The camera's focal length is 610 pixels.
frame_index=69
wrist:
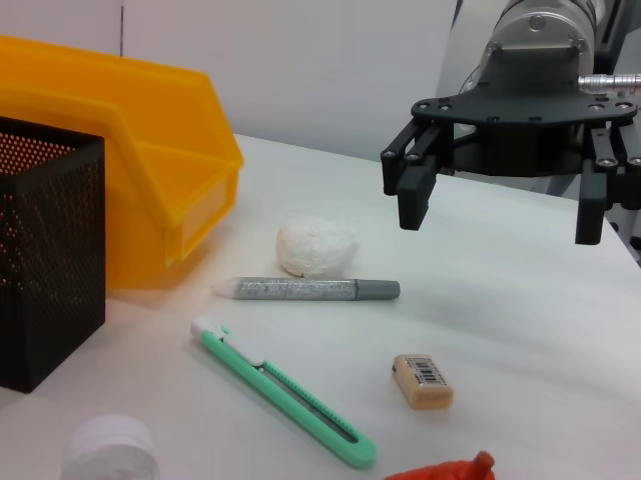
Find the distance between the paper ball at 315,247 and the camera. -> about 44.9 cm
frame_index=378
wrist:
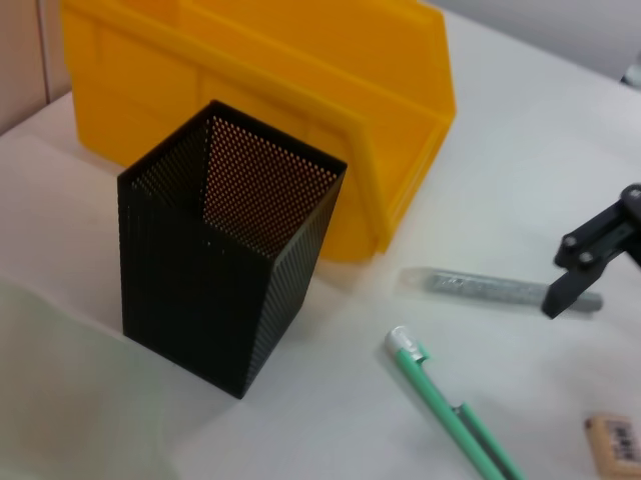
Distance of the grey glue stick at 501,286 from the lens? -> about 38.3 cm
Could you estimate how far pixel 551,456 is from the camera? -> about 32.3 cm
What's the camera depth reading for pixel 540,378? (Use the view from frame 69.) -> about 37.1 cm
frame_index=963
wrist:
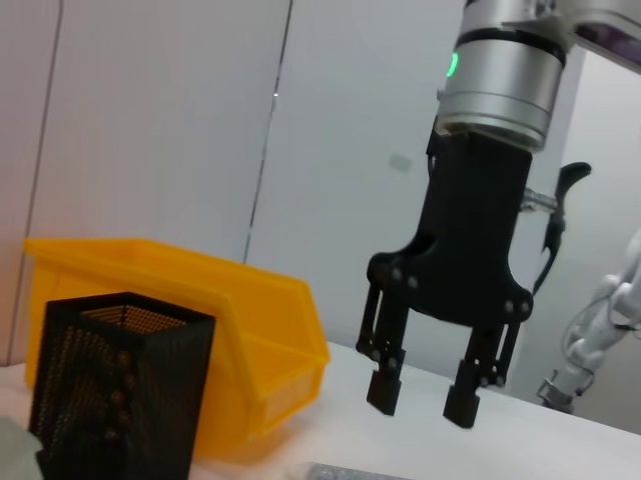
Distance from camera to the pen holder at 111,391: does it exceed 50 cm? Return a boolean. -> false
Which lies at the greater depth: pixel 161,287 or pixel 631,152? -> pixel 631,152
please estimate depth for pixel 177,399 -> about 36.3 cm
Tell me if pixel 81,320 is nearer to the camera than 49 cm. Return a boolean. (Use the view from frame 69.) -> true
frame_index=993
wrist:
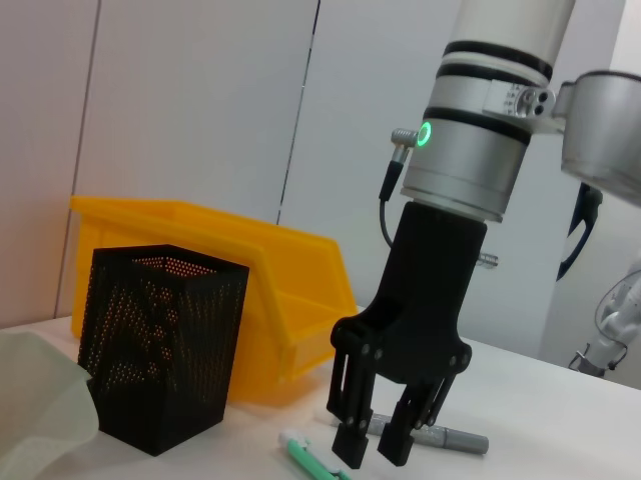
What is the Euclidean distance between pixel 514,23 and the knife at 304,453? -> about 27.5 cm
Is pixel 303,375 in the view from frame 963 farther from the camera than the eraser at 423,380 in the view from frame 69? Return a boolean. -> true
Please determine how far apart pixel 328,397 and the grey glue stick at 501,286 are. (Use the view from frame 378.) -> about 13.8 cm
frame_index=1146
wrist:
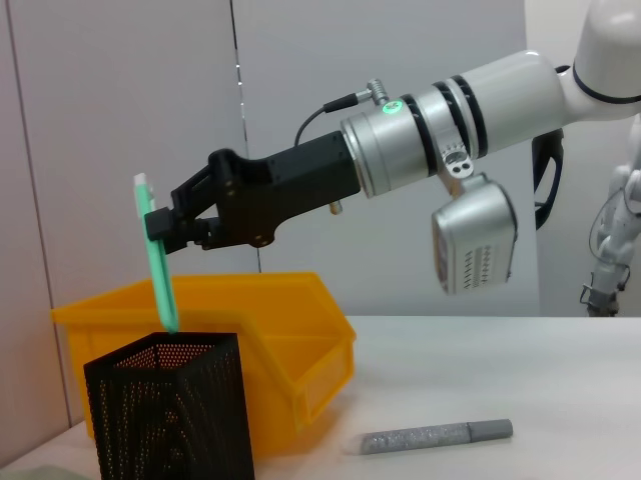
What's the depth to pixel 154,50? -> about 72.2 cm
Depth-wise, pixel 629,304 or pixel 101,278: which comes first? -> pixel 101,278
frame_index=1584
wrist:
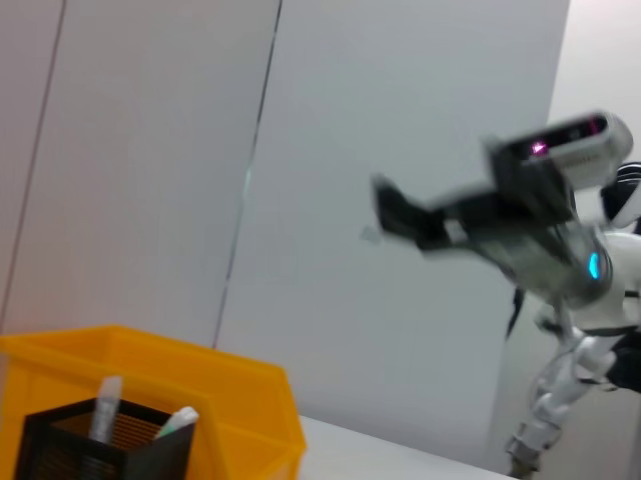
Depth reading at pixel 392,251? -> about 85.8 cm
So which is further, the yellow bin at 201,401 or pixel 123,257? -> pixel 123,257
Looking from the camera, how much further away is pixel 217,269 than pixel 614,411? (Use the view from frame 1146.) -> about 33.5 cm
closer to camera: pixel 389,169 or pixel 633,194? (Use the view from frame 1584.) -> pixel 389,169
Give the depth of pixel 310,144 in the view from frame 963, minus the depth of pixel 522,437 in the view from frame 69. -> 55.2 cm
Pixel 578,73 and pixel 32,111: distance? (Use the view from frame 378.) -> about 51.2 cm
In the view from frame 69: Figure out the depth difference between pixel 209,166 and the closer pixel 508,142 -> about 19.2 cm
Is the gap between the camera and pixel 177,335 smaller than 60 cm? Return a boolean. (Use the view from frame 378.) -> true
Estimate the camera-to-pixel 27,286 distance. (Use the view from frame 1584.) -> about 54.3 cm
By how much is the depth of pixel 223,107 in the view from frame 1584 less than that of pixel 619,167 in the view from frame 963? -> 151.8 cm
